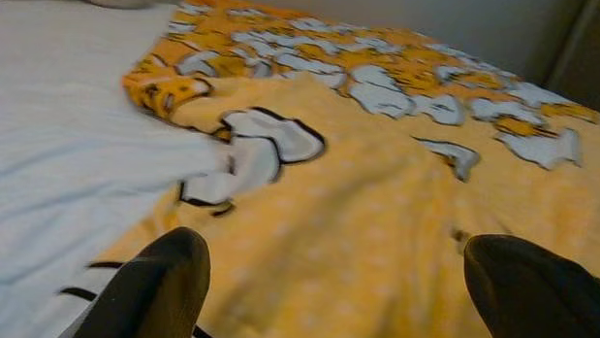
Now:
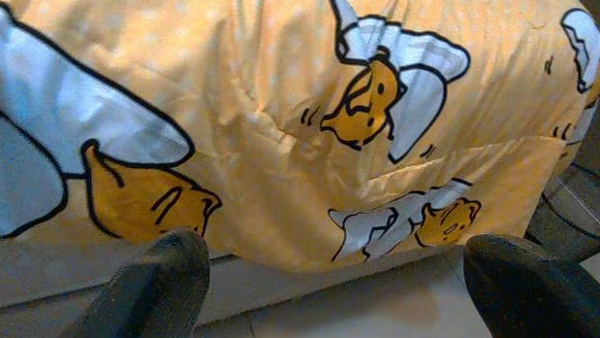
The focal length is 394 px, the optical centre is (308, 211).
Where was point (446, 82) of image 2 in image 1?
out of view
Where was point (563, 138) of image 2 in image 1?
out of view
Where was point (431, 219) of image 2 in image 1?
out of view
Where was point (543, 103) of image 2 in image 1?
out of view
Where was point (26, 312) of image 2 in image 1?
out of view
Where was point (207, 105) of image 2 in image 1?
out of view
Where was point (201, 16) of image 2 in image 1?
[368, 290]
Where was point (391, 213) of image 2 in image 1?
out of view
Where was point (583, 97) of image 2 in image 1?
out of view
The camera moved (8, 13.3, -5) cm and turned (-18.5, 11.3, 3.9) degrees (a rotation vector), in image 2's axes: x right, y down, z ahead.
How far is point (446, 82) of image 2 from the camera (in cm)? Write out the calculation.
In image 1: out of view, so can't triangulate
Depth by eye ≈ 46.8 cm
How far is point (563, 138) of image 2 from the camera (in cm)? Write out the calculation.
In image 1: out of view, so can't triangulate
Depth by eye ≈ 62.6 cm
